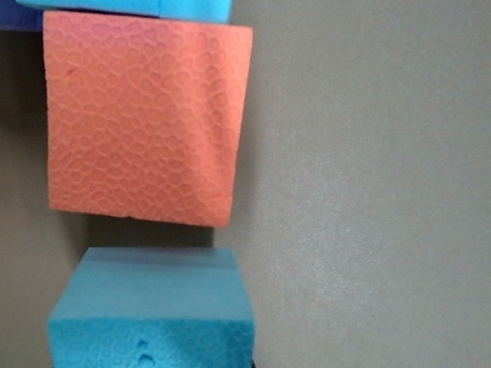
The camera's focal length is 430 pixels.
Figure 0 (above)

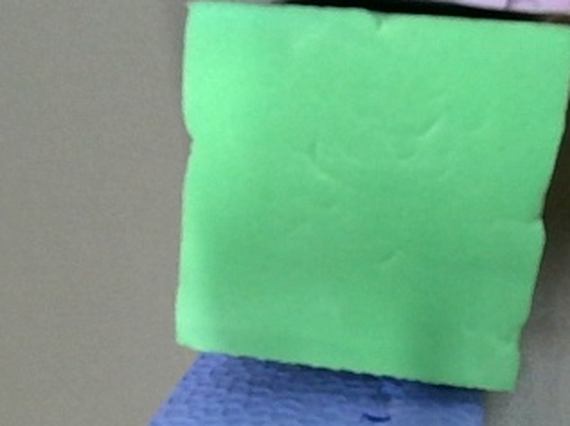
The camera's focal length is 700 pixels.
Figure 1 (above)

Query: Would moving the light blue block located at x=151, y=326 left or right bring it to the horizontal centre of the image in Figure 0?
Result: right
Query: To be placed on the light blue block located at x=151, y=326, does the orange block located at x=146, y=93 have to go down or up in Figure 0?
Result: down
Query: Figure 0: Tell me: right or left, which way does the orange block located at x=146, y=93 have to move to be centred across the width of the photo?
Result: right
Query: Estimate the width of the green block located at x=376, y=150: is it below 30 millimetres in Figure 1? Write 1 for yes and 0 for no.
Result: 0
